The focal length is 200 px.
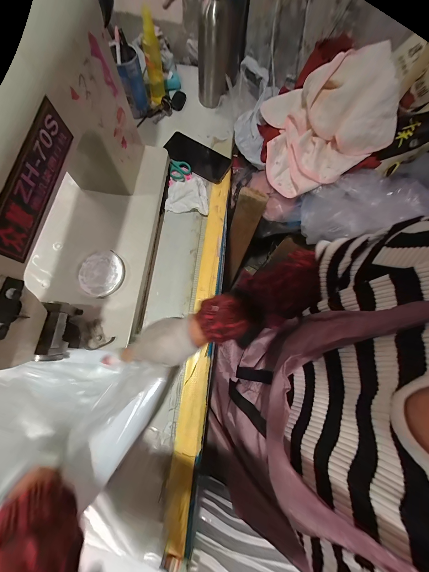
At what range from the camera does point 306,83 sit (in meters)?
0.506

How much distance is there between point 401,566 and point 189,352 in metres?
0.240

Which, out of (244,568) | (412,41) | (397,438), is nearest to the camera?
(397,438)

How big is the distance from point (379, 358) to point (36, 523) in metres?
0.344

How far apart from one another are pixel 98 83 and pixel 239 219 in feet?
1.292

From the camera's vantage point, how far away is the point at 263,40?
0.525 metres

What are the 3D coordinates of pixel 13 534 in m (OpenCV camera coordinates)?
(-0.168, 0.208, 0.168)

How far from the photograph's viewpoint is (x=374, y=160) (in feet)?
1.802

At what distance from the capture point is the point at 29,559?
0.160 m

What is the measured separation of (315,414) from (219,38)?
0.716 m

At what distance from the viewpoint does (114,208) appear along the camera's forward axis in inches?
16.17

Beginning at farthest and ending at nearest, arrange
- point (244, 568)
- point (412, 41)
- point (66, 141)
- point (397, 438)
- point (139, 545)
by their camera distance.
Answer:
point (412, 41) > point (244, 568) > point (139, 545) > point (66, 141) > point (397, 438)

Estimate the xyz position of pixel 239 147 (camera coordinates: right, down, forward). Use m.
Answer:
(0.069, -0.380, 0.551)

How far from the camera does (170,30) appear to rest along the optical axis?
0.544 meters

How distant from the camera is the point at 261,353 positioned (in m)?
0.472

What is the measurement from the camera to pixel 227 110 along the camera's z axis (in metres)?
0.535

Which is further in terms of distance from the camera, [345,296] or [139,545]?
[139,545]

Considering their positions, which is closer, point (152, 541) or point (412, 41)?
point (152, 541)

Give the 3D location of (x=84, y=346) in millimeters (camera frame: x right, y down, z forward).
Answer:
(-222, 103, 343)

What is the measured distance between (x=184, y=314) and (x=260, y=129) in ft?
1.833

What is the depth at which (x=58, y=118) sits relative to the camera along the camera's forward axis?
219mm

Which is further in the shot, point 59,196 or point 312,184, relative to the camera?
point 312,184

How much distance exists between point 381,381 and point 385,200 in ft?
1.780
